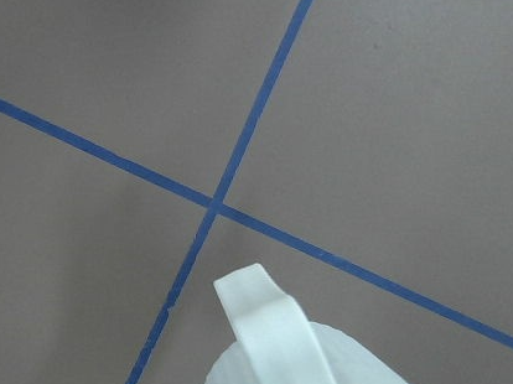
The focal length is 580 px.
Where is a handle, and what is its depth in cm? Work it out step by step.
Pixel: (275, 336)
Edges: (247, 356), (309, 326)
Size in the image = √((309 − 247)² + (356 − 326)²) = 69 px
Real size ≈ 2.0 cm
Depth = focal length × real size / size in the image = 580 × 2.0 / 69 = 16.8 cm
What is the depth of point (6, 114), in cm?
49.6
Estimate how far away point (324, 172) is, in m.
0.523
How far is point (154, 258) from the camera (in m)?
0.521
